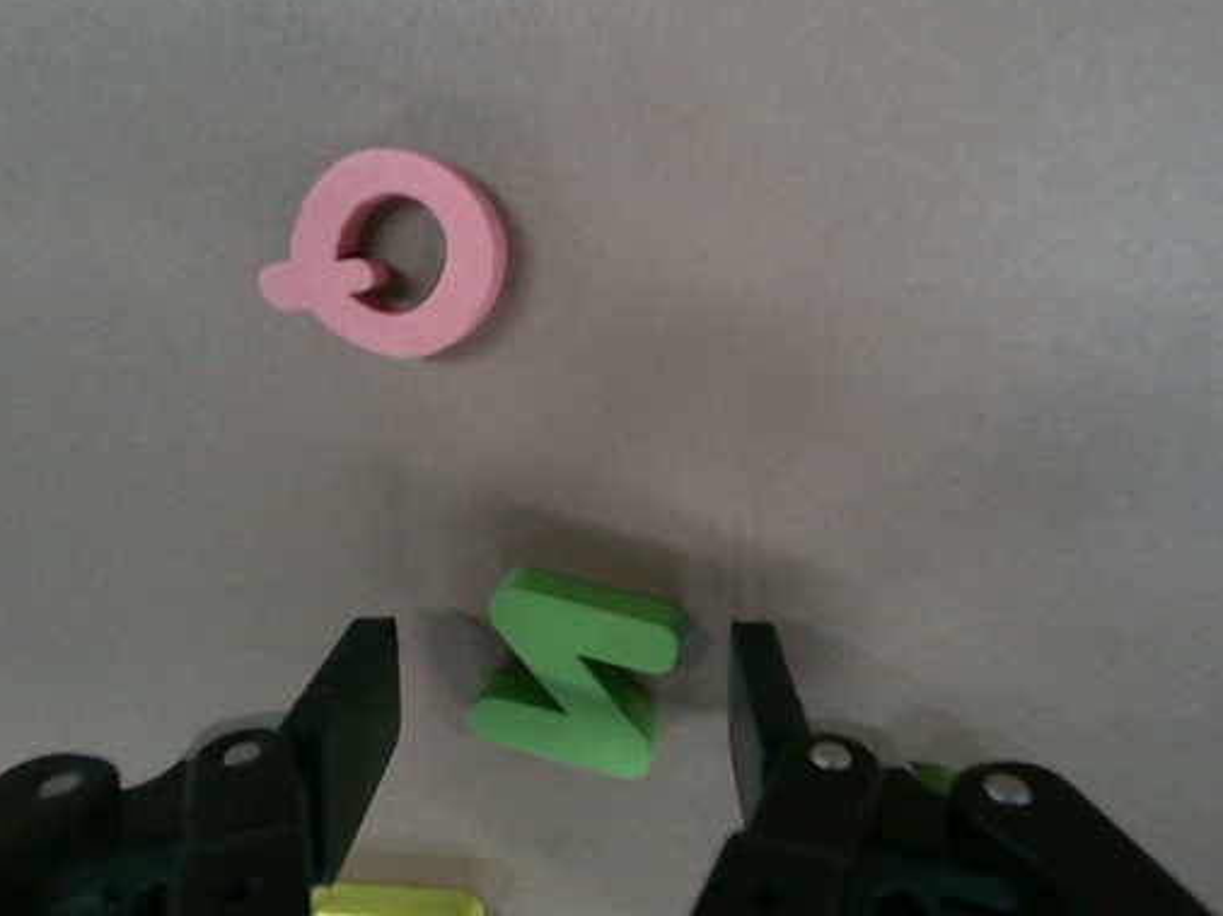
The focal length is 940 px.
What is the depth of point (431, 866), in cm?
17.3
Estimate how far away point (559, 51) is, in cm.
14.1
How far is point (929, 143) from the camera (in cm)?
13.6
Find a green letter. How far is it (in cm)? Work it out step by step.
Location: (578, 670)
Edges: (550, 757), (598, 582)
Size in the image = sqrt((598 - 550)**2 + (757 - 582)**2) = 181 px
Actual size ~ 3.2 cm
Distance = focal length * actual size / size in the image = 940 * 3.2 / 181 = 16.6 cm
